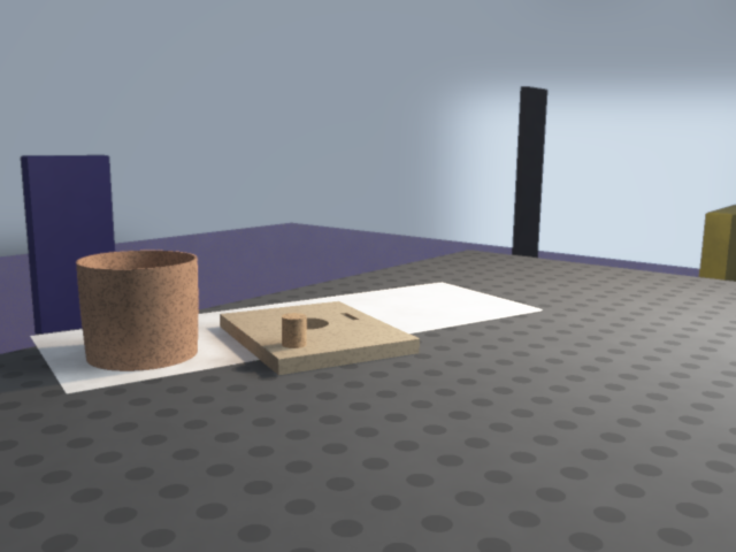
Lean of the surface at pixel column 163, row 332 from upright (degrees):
2
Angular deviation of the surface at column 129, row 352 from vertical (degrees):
3
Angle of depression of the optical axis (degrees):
11
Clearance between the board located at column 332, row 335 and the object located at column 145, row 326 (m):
0.046
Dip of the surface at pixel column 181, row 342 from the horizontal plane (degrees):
87
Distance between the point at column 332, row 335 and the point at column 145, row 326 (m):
0.194
